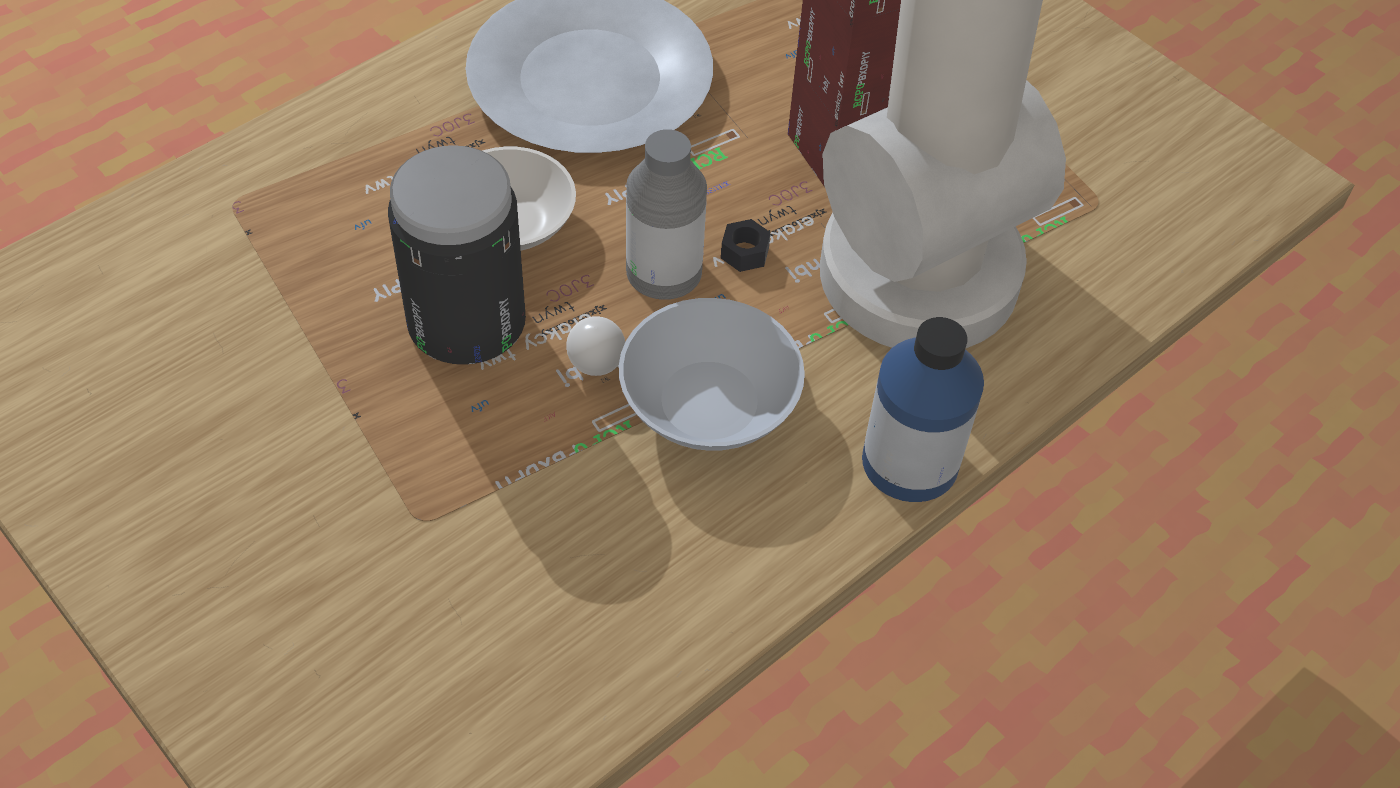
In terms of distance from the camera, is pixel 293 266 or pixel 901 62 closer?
pixel 901 62

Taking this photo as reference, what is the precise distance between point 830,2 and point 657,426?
0.315 meters

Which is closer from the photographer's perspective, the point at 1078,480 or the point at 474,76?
the point at 474,76

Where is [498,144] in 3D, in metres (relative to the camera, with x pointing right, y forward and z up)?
(-0.152, 1.227, 0.189)

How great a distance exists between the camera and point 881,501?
41.38 inches

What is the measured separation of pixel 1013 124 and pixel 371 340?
0.452 metres

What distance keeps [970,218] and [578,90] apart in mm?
370

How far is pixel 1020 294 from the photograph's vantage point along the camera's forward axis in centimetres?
116.0

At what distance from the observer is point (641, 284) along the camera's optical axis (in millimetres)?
1138

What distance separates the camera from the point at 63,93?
2.212 metres

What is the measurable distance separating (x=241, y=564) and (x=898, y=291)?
18.38 inches

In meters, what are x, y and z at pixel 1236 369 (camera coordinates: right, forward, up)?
(0.663, 2.006, 0.030)

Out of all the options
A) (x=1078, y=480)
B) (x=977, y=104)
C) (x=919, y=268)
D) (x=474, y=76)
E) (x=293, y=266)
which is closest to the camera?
(x=977, y=104)

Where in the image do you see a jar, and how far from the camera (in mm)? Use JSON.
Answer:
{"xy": [458, 254], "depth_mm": 1007}

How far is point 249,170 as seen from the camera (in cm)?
120.2

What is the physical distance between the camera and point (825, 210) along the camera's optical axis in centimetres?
119.9

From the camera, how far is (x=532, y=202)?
1188 mm

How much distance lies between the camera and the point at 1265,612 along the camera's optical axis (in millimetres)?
1804

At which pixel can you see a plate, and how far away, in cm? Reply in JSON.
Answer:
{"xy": [589, 71], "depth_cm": 127.2}
